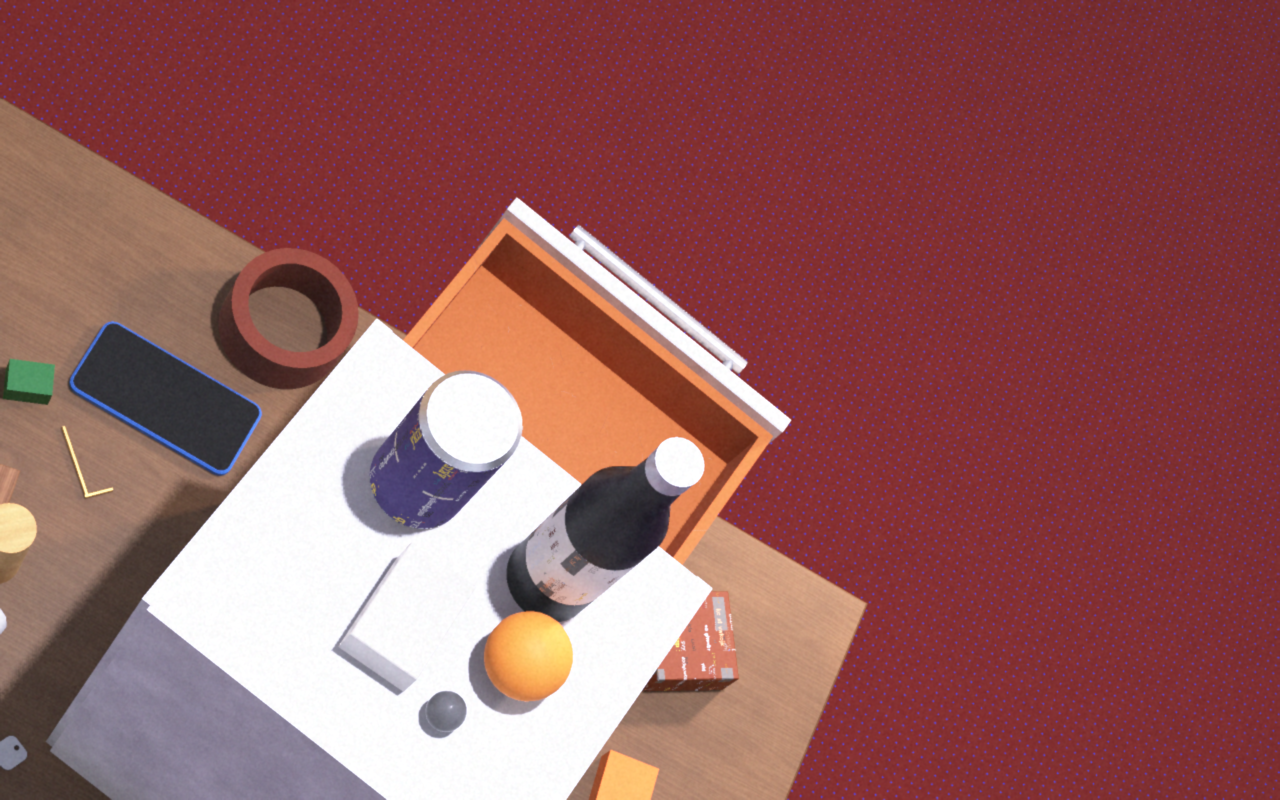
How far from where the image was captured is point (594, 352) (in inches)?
74.59

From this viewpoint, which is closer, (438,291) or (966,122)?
(438,291)

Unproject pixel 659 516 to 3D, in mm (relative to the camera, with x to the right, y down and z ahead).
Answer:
(12, 69, 1575)

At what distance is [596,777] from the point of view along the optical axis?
6.853 ft

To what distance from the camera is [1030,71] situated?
3.659 meters

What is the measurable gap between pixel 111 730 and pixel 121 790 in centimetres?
10.4

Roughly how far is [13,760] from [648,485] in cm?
64.2

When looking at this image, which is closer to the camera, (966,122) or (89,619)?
(89,619)

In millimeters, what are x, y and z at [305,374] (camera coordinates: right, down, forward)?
(-265, -20, 2091)

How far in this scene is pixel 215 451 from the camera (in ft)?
6.779

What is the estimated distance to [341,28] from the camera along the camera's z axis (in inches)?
129.48

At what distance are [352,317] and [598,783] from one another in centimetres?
41.7

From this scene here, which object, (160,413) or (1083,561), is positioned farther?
(1083,561)

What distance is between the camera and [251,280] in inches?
82.08

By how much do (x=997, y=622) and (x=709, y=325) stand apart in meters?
0.521

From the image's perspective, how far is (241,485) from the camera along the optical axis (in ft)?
5.494

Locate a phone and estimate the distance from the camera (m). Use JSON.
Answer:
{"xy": [165, 398], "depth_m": 2.067}

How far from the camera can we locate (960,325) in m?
3.466
